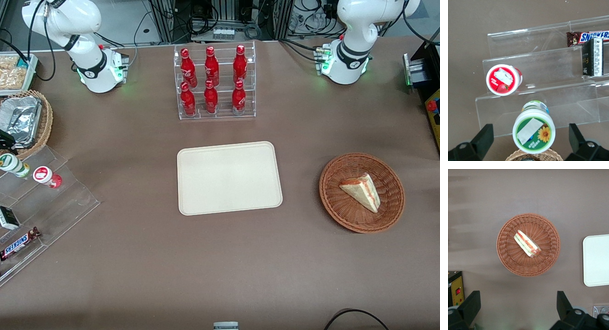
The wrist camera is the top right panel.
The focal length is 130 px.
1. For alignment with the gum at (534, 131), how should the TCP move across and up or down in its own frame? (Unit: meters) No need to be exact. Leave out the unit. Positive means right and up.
(+0.00, -0.01)
